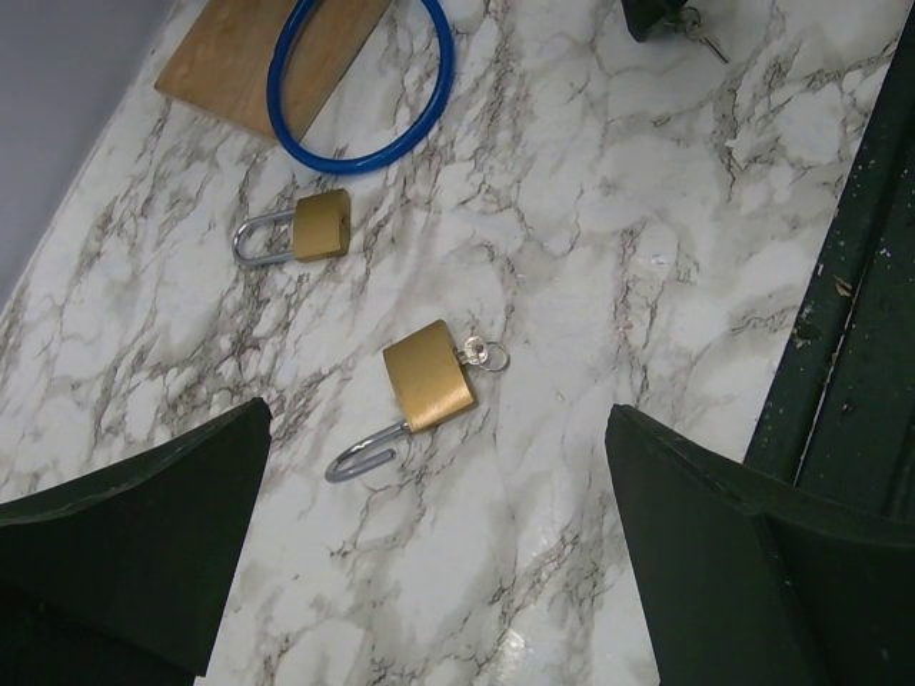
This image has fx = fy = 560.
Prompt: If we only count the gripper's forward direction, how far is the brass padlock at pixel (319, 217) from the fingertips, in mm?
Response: 297

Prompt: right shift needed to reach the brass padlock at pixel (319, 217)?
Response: No.

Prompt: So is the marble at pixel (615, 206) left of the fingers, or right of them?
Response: right

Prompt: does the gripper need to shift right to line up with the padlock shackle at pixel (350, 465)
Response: No.

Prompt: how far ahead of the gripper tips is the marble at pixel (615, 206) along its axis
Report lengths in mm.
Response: 247

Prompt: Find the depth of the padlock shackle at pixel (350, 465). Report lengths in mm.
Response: 407

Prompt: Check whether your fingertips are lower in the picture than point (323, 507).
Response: No.

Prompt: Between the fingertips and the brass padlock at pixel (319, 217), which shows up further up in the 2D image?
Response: The brass padlock at pixel (319, 217).

